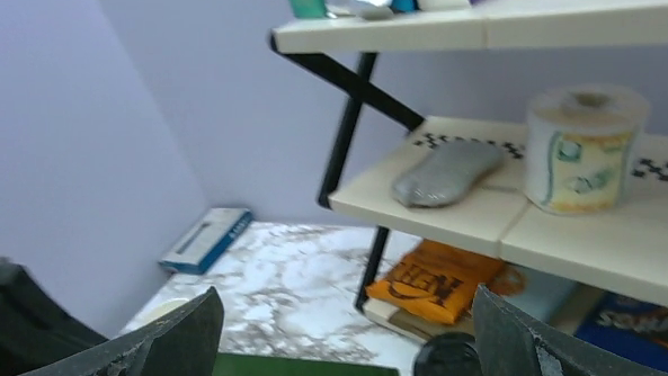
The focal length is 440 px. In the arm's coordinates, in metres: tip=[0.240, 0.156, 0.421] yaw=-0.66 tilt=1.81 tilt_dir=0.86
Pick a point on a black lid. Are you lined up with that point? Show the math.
Black lid: pixel (446, 367)
Where the gripper would land, going straight down: below the picture
Error right in the picture ≈ 0.024 m
Error up in the picture ≈ 0.194 m
Picture right, in the arm's axes = (cos(yaw), sin(yaw)) = (cos(-0.66), sin(-0.66)) = (0.790, -0.613)
Picture up, in the arm's axes = (-sin(yaw), cos(yaw)) = (0.613, 0.790)
Move = error right × picture right + error up × picture up = 0.024 × (0.790, -0.613) + 0.194 × (0.613, 0.790) = (0.138, 0.139) m
New position = tip + move = (0.240, 0.156) + (0.138, 0.139) = (0.378, 0.295) m
Length of the move = √(0.138² + 0.139²) = 0.196 m
Lined up (within 0.02 m)? 0.196 ≥ 0.02, so no
